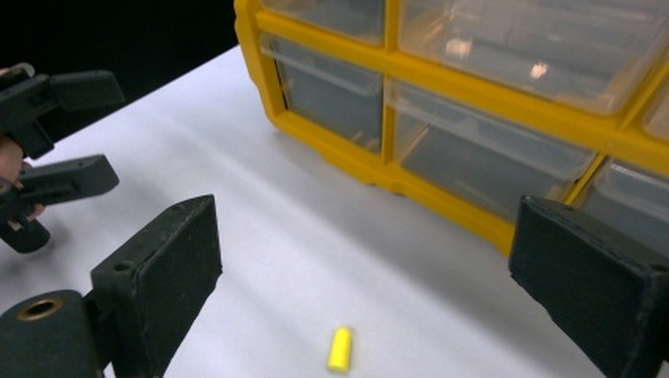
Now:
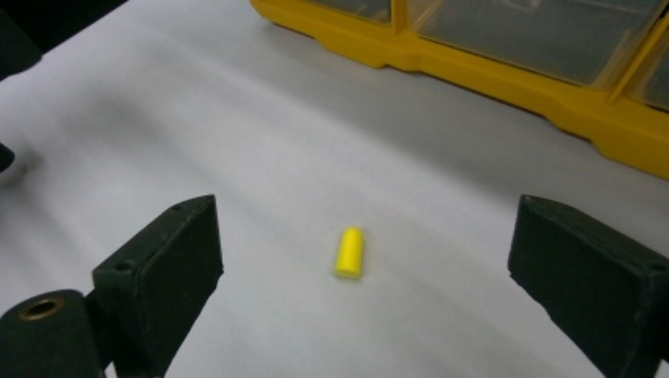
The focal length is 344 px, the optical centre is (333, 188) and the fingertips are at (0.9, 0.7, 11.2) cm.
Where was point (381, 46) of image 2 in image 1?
[371, 172]
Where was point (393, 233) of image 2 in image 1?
[375, 334]
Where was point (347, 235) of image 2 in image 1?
[339, 334]
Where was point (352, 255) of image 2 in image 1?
[342, 353]
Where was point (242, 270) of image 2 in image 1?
[249, 357]
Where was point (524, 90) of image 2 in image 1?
[481, 226]
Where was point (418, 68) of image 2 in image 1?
[401, 192]
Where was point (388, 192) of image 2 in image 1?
[373, 297]
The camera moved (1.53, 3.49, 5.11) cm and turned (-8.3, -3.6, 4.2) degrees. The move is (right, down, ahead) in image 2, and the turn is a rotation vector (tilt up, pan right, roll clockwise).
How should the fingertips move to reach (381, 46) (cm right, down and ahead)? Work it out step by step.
In image 1: (371, 172)
Lens distortion: small
With the camera's turn undone = (371, 172) rotated by (8.3, 3.6, -4.2) degrees = (391, 117)
Disparity in y = 117 - 46 = 71 px
Pixels from centre = 117 - 188 = -71 px
Depth = (focal length * move down - pixels from centre * move ahead) / disparity = (344 * 3.49 - (-71) * 5.11) / 71 = (1200.56 - (-362.81)) / 71 = 1563.37 / 71 = 22.0 cm
Right of the camera = (x - centre x) * depth / focal length = (381 - 333) * 22.0 / 344 = 3.1 cm
Down from the camera = (y - centre y) * depth / focal length = (46 - 188) * 22.0 / 344 = -9.1 cm
Offset = (right, down, depth) - fingertips = (3.1, -9.1, 22.0) - (0.9, 0.7, 11.2) = (2.2, -9.8, 10.8) cm
Would the fingertips close on that exact spot? no
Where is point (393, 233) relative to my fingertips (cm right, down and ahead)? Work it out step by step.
In image 1: (375, 334)
Lens distortion: small
With the camera's turn undone = (375, 334) rotated by (8.3, 3.6, -4.2) degrees = (403, 275)
Disparity in y = 275 - 233 = 42 px
Pixels from centre = 275 - 188 = 87 px
Depth = (focal length * move down - pixels from centre * move ahead) / disparity = (344 * 3.49 - 87 * 5.11) / 42 = (1200.56 - 444.57) / 42 = 755.99 / 42 = 18.0 cm
Right of the camera = (x - centre x) * depth / focal length = (393 - 333) * 18.0 / 344 = 3.1 cm
Down from the camera = (y - centre y) * depth / focal length = (233 - 188) * 18.0 / 344 = 2.4 cm
Offset = (right, down, depth) - fingertips = (3.1, 2.4, 18.0) - (0.9, 0.7, 11.2) = (2.2, 1.7, 6.8) cm
Would the fingertips close on that exact spot? no
